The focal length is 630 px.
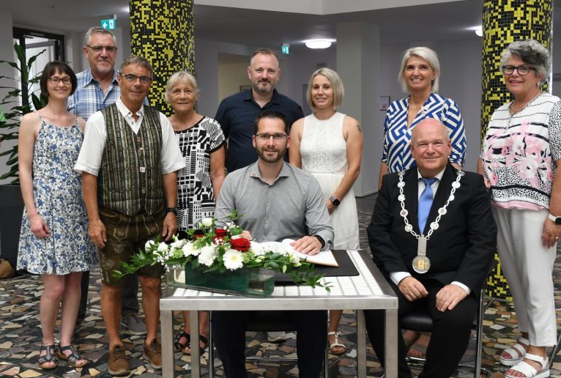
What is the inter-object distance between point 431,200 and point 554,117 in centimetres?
84

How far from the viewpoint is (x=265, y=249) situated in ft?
8.13

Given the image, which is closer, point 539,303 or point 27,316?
point 539,303

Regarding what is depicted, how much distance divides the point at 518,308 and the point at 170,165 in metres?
2.15

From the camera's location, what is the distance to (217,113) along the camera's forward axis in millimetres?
4103

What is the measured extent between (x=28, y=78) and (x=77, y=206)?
386 centimetres

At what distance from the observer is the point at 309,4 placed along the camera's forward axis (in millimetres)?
10360

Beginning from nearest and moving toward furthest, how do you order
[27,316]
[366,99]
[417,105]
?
[417,105] < [27,316] < [366,99]

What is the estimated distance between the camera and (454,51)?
1489 cm

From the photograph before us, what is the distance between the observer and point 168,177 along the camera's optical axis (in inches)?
141

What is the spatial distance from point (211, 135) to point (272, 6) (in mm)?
6747

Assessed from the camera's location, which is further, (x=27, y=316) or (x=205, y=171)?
(x=27, y=316)

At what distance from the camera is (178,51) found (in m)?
5.52

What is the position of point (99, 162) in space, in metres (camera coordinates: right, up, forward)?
(-0.97, 0.14, 3.32)

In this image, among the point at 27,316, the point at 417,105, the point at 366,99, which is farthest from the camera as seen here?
the point at 366,99

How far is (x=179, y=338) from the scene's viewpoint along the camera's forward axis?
3.88 metres

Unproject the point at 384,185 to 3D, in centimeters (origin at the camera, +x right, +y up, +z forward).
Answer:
(53, 2, 324)

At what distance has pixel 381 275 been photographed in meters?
2.65

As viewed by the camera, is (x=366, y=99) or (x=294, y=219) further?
(x=366, y=99)

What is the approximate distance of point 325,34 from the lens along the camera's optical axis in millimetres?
13116

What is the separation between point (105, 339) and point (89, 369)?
1.65ft

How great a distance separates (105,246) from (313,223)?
1185 millimetres

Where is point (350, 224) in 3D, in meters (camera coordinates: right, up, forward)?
(0.42, -0.21, 3.78)
